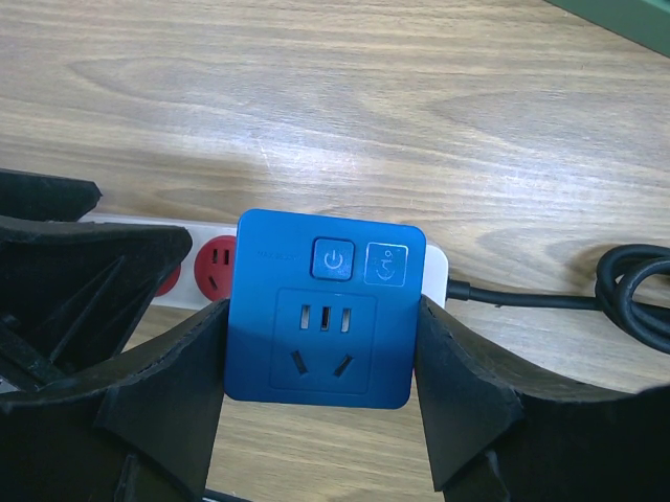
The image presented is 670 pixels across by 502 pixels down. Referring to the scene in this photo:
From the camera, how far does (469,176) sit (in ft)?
0.725

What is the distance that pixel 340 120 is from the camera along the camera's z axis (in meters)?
0.228

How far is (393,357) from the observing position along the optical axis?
0.413 ft

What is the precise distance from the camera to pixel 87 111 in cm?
24.9

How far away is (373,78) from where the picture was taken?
224 mm

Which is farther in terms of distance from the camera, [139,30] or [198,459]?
[139,30]

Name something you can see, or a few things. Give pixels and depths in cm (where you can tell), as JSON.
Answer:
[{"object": "blue square plug adapter", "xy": [327, 307], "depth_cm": 12.5}, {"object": "black cable", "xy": [628, 303]}]

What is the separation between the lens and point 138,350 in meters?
0.096

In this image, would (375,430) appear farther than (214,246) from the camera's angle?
Yes

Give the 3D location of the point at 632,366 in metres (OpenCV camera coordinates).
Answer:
(0.157, 0.060, 0.217)

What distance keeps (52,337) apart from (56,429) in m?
0.103

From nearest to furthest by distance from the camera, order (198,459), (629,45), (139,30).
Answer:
(198,459) → (629,45) → (139,30)

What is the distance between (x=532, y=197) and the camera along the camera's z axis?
8.55 inches

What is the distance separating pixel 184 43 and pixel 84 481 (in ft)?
0.784

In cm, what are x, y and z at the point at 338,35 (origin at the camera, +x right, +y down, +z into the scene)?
(0.1, -12.0, 22.4)

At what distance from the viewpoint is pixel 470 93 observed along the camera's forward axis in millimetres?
217

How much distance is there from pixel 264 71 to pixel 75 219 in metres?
0.132

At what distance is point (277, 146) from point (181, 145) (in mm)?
59
